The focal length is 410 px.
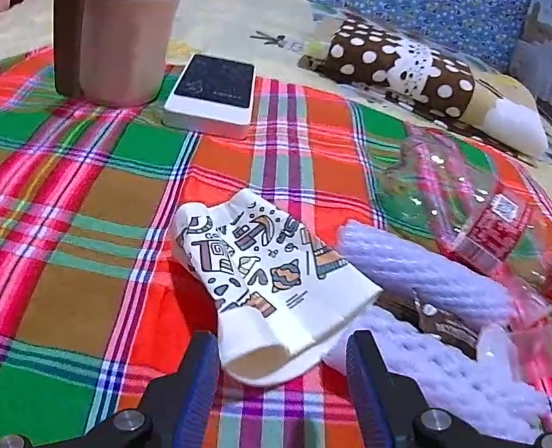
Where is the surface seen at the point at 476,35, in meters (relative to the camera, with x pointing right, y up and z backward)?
(0.726, 0.696, -1.262)

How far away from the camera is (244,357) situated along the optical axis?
5.39 inches

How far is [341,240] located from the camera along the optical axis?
200 millimetres

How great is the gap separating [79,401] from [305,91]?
0.347 metres

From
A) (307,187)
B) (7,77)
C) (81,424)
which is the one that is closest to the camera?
(81,424)

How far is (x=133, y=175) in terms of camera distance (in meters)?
0.241

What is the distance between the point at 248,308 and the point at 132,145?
16.6 centimetres

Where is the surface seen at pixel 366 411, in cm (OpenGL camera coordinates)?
(2.1, -4.3, -8.6)

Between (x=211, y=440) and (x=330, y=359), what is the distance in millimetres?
61

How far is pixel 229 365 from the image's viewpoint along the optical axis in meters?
0.135

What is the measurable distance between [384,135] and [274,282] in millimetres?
229

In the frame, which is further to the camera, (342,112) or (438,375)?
(342,112)

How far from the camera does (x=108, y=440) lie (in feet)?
0.226

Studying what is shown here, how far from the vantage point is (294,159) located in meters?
0.297

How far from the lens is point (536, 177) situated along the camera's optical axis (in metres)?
0.669

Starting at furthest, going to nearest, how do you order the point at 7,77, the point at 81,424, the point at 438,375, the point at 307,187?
the point at 7,77, the point at 307,187, the point at 438,375, the point at 81,424

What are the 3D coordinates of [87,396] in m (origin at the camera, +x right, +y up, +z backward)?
(-0.074, -0.066, -0.138)

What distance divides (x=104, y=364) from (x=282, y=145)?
0.212 meters

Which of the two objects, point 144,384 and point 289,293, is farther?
point 289,293

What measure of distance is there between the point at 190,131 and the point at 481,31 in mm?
1397

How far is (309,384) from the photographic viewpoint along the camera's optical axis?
0.550ft

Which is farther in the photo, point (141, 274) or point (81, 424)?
point (141, 274)

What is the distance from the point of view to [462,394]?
0.145 meters
